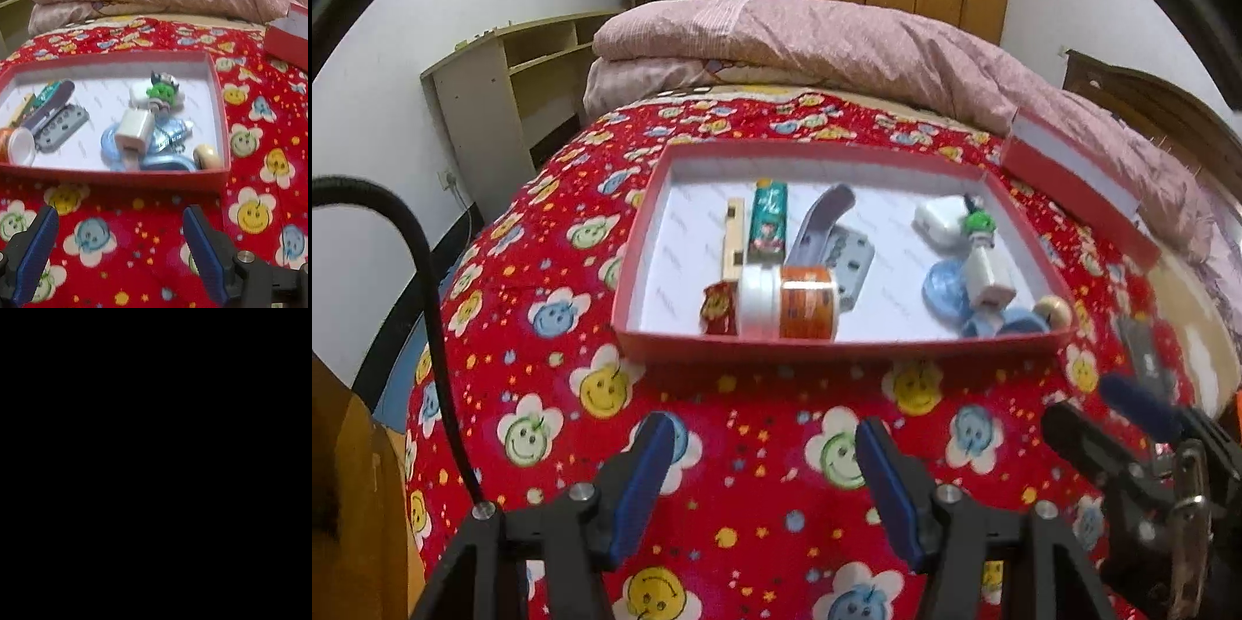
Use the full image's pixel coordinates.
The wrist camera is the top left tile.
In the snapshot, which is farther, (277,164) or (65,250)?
(277,164)

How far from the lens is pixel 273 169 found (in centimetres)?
19.7

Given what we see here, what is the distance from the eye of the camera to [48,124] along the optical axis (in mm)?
238

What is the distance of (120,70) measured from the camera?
29.4 centimetres

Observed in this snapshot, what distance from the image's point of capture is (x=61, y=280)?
0.15 meters

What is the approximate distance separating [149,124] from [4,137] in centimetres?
12.8

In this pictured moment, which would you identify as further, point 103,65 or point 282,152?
point 103,65

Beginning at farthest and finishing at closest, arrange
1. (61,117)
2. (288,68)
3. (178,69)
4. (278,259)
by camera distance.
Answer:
(288,68)
(178,69)
(61,117)
(278,259)

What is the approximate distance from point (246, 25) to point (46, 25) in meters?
0.64

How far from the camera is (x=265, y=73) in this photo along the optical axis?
0.31 meters

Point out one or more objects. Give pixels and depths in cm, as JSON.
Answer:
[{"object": "small round cream ball", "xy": [207, 156], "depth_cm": 17.6}, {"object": "grey stapler", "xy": [59, 120], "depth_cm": 24.2}, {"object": "orange pill bottle", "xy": [12, 144], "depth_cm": 18.2}, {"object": "shallow red box", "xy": [82, 175], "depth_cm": 17.5}]

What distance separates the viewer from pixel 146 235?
0.561ft

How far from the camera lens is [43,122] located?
238 mm

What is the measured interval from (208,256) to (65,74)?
0.30 m

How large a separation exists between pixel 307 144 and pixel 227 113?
0.09 meters

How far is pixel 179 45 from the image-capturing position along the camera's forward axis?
1.303ft

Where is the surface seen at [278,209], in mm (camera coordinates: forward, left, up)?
(173, -102, -45)

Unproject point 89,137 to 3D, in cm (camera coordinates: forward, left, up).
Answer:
(23.1, 6.3, 1.6)
